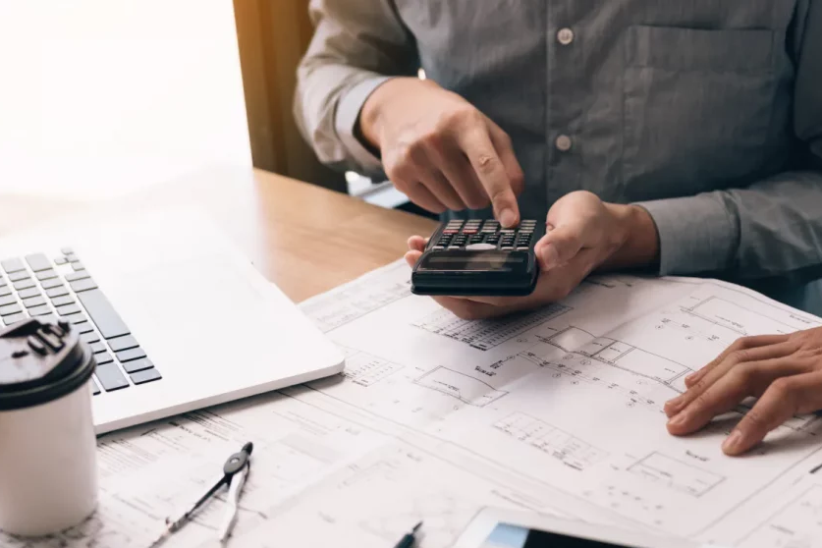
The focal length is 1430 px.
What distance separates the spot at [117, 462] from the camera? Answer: The depth is 34.0 inches.
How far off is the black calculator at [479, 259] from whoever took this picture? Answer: That's 38.9 inches.
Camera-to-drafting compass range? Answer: Roughly 32.4 inches.
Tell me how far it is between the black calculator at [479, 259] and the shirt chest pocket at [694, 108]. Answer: Somewhere around 12.1 inches.
